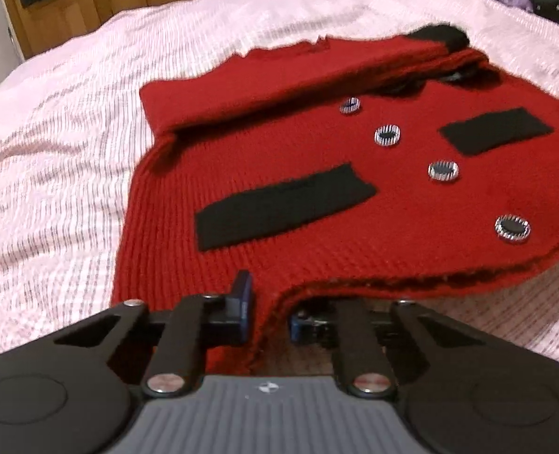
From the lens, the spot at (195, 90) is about thirty-seven centimetres away.
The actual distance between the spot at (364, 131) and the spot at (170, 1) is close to two hundred seventy-nine centimetres.
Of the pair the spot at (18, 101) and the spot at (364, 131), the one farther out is the spot at (18, 101).
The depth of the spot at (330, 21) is fifty-seven centimetres.
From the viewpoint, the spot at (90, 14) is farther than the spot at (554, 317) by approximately two hundred forty centimetres.
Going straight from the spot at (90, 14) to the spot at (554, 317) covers three hundred seventy-three centimetres.
